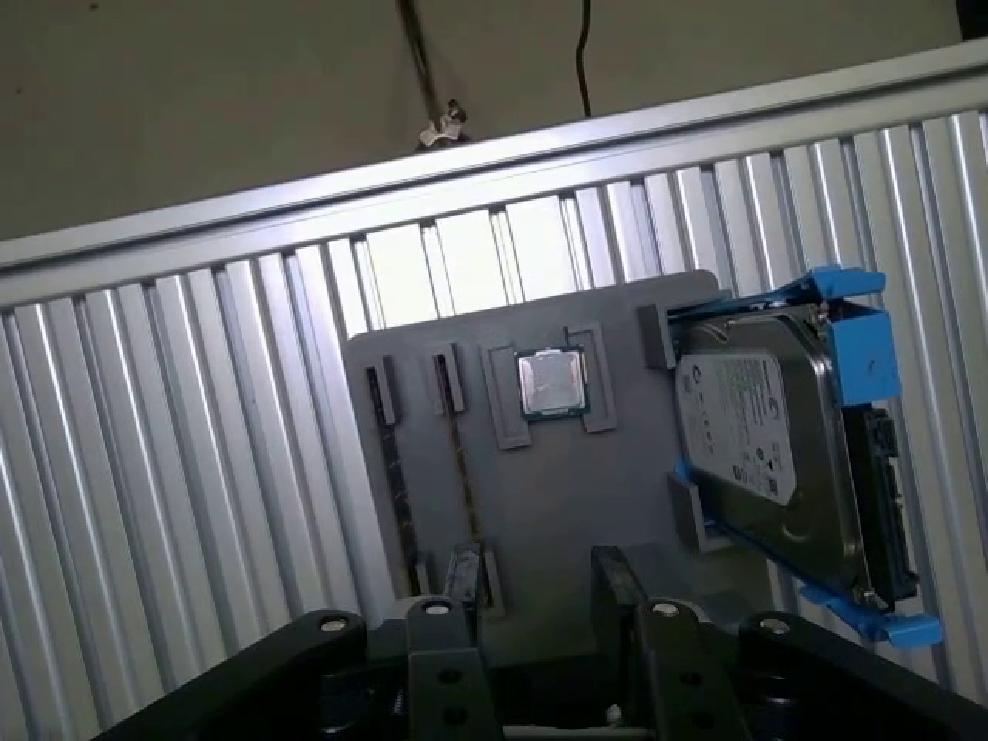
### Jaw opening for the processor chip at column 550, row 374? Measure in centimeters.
My estimate is 3.4 cm.

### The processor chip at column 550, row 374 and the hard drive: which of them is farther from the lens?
The processor chip is further away.

